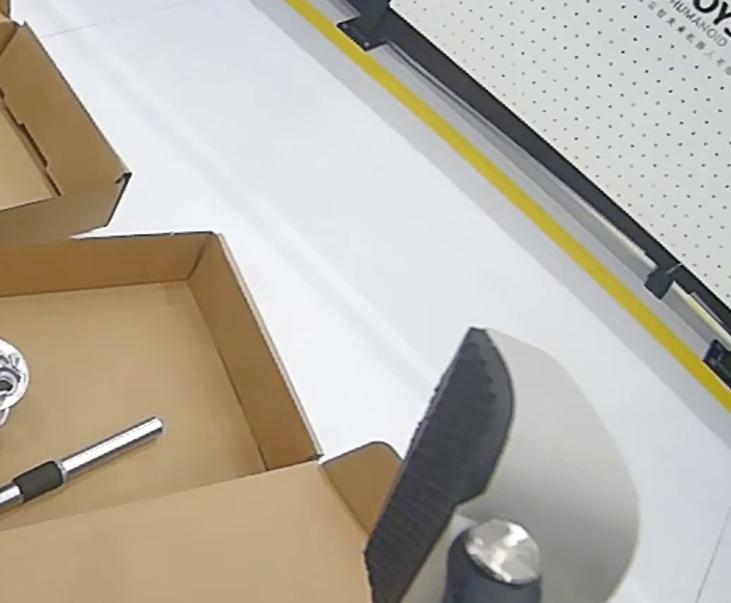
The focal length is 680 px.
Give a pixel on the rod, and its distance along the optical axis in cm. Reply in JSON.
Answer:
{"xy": [24, 481], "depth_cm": 40.5}

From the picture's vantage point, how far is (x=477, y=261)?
1556 mm

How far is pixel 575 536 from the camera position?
9.0 cm

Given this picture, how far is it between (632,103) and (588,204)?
262 millimetres

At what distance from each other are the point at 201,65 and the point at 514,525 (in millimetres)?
1481

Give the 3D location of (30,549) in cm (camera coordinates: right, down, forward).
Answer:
(-18.0, 13.9, 34.2)

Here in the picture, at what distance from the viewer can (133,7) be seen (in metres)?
1.416

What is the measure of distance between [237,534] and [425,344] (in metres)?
0.908

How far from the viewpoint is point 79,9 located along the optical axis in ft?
4.282

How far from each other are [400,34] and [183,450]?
1744mm

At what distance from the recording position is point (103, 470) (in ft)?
1.480

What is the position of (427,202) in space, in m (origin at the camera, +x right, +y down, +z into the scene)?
(0.118, -0.207, 1.578)

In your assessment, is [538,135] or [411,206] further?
[538,135]

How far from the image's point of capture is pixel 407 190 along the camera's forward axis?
1569 mm

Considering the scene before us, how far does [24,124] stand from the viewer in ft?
1.898

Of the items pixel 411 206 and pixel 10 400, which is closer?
pixel 10 400

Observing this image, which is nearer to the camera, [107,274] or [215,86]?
[107,274]

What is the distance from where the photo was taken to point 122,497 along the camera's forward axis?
17.63 inches
